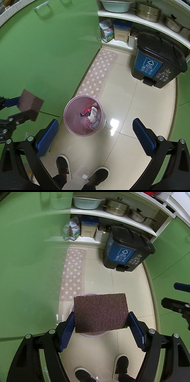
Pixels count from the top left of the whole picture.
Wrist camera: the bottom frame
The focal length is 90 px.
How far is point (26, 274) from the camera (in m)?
0.166
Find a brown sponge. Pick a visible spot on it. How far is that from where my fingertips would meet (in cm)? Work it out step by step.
Where the fingertips would meet: pixel (101, 314), depth ≈ 13.1 cm
Brown sponge: pixel (100, 312), depth ≈ 10.9 cm
Ahead = object depth − fingertip depth = 10.9 − 13.1 = -2.2 cm
Right of the fingertips ≈ -0.1 cm
Down from the fingertips ≈ -0.8 cm
Total distance = √(ahead² + right² + down²) = √((-2.2)² + (-0.1)² + (-0.8)²) = 2.3 cm
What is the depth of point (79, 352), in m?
0.550
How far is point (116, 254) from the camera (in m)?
0.693
